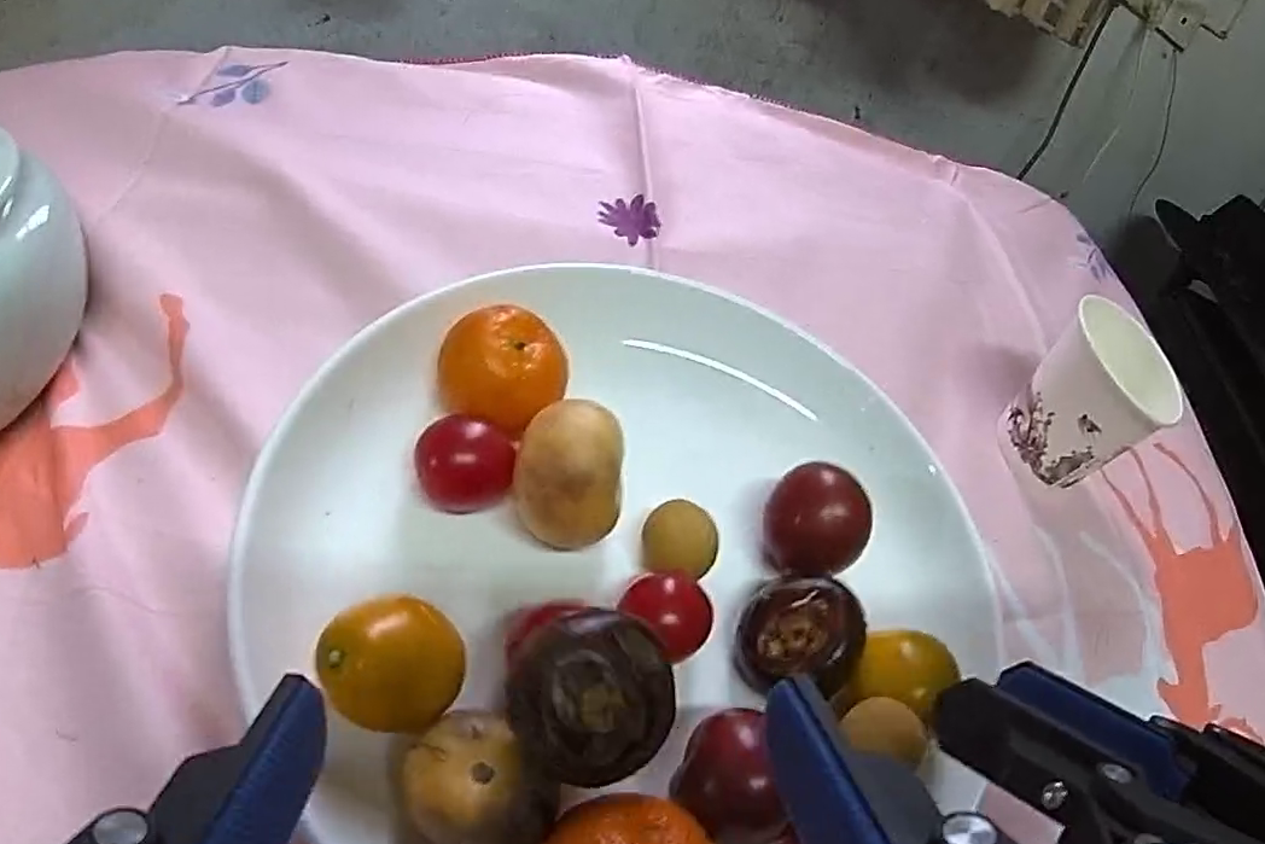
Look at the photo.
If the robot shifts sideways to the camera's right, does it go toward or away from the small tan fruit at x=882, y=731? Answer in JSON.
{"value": "toward"}
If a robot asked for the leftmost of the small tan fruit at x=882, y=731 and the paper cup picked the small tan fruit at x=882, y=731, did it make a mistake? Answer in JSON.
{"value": "no"}
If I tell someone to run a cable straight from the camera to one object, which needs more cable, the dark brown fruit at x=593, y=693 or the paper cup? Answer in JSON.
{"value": "the paper cup"}
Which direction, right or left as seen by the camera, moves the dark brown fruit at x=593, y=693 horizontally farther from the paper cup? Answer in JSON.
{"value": "left"}
